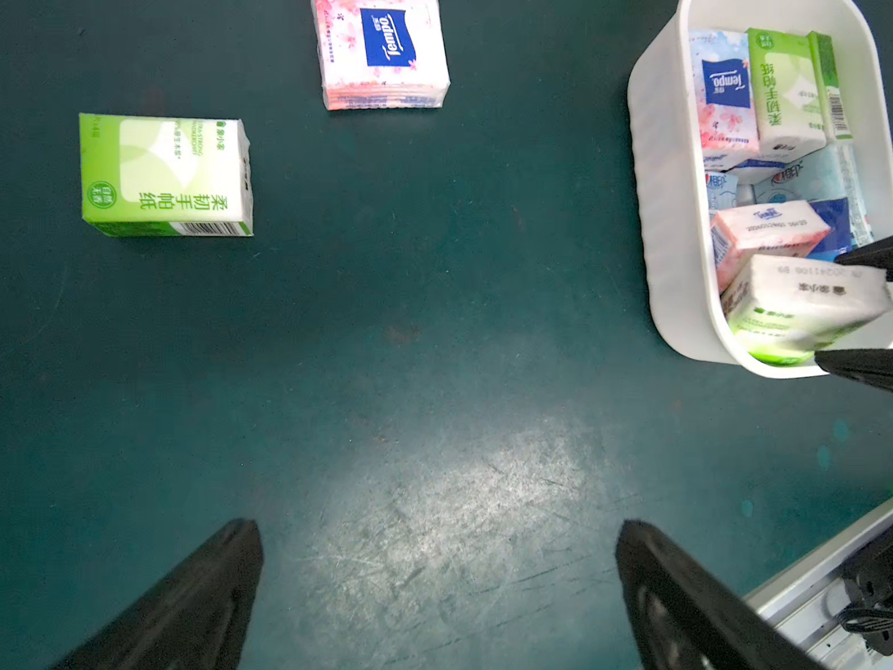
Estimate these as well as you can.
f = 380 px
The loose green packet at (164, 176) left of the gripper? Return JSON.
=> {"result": true}
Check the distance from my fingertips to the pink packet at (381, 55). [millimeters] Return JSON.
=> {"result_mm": 232}
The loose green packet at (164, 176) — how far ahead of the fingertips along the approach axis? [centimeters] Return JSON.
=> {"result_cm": 13.7}
